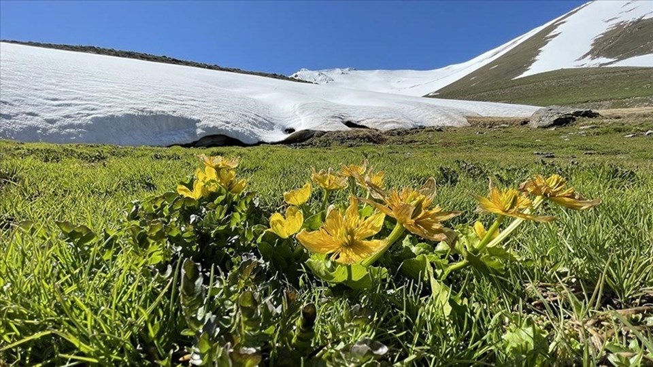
> Depth of the green leaf at (344, 272) from the viewer? [millimetres] Leave out the unit.
250
> What's the span of the yellow flower at (415, 211) along its longest direction? [millimetres] Leave out the unit.
45
